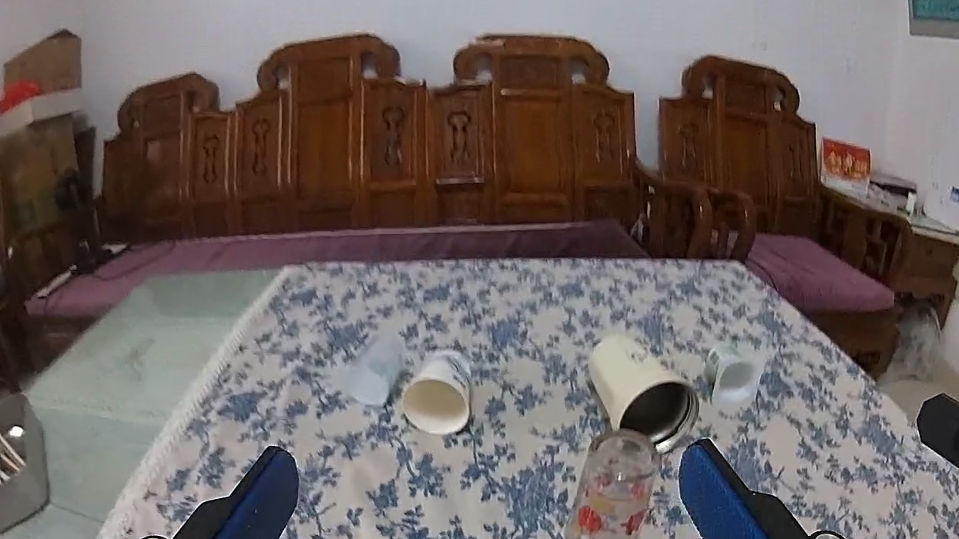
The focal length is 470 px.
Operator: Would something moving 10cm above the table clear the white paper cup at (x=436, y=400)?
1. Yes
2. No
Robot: 1
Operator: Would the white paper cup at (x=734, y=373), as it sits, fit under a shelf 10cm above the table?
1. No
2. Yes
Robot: 2
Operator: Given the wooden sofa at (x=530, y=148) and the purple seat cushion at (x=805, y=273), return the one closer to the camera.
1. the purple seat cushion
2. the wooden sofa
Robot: 1
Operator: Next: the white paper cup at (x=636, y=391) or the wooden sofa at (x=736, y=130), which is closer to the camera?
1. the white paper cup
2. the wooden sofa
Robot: 1
